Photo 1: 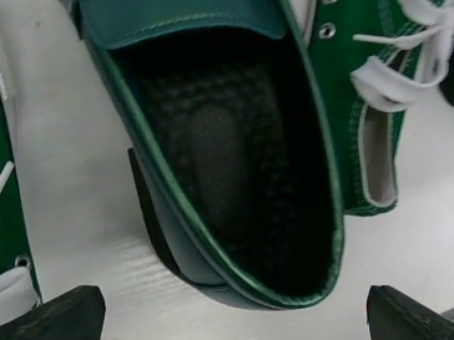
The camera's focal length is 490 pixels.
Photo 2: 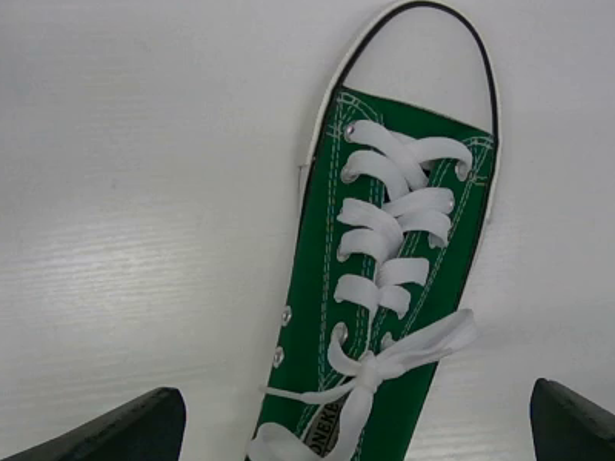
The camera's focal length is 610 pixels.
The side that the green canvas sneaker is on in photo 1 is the right.
